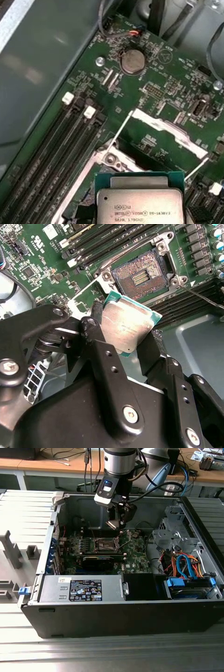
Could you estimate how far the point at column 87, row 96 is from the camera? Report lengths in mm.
Approx. 264 mm.
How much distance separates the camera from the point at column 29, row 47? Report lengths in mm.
Approx. 166 mm.
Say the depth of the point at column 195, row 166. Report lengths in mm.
Approx. 258 mm.
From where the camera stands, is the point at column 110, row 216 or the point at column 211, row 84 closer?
The point at column 110, row 216.
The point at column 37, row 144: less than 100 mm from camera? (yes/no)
No.
